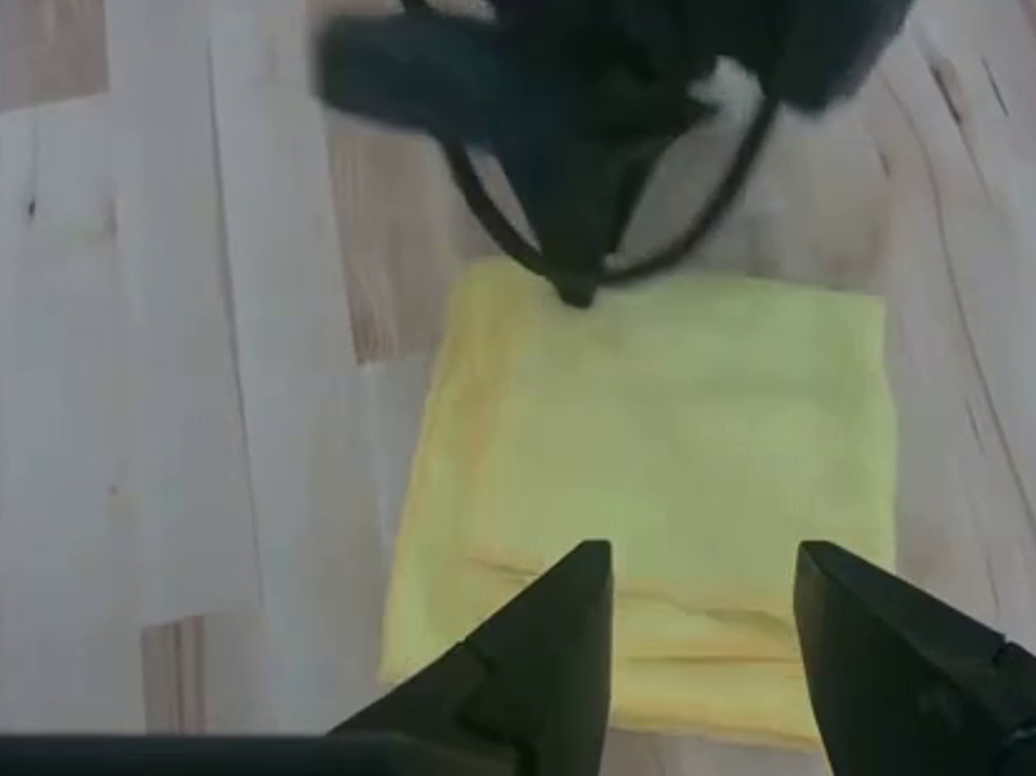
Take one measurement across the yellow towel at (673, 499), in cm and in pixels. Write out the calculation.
Real span ≈ 17.2 cm
Endpoints: (416, 458), (893, 535)
Span in the image = √((893 - 416)² + (535 - 458)²) = 483 px
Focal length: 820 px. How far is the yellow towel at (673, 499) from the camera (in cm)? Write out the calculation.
Depth = focal length · real span / span in the image = 820 · 17.2 / 483 = 29.2 cm
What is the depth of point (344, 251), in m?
0.318
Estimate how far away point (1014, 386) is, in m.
0.301
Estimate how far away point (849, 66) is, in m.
0.213
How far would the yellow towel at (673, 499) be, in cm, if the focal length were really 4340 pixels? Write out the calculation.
Depth = focal length · real span / span in the image = 4340 · 17.2 / 483 = 154.6 cm
